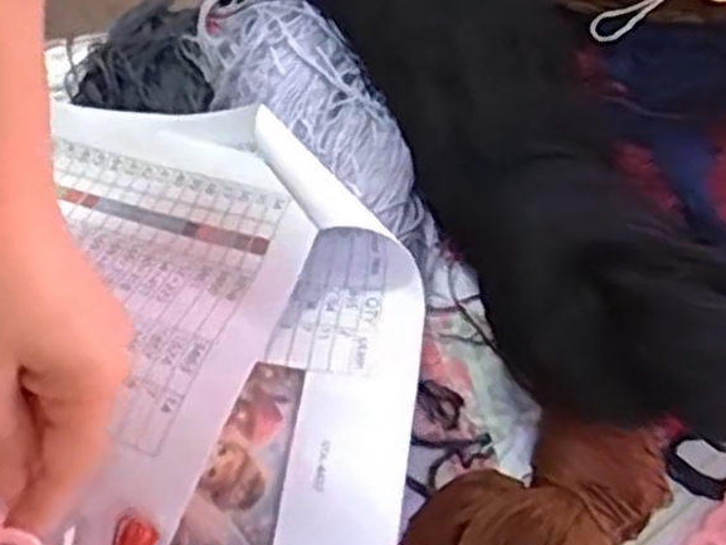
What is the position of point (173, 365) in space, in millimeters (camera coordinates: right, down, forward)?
(-67, 32, 353)

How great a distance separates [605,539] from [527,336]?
8.8cm

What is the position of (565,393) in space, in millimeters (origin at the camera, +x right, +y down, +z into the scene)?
(87, 50, 400)

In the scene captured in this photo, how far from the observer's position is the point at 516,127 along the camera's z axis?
17.04 inches

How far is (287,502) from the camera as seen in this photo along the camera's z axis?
336 millimetres

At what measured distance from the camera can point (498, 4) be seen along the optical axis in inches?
18.50

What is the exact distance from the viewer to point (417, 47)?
453 mm

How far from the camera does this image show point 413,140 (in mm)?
450

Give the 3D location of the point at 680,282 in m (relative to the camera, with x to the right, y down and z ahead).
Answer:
(0.123, 0.004, 0.355)

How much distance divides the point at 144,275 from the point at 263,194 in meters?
0.06

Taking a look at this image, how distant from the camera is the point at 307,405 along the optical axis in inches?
13.76

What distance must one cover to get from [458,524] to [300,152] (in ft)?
0.55

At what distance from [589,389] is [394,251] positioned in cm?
9.9

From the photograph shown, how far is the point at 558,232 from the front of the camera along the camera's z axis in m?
0.39

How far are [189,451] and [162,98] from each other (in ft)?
0.63

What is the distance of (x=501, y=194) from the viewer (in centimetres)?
41.4

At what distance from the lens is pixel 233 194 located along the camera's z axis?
1.296ft

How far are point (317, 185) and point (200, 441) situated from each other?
111 millimetres
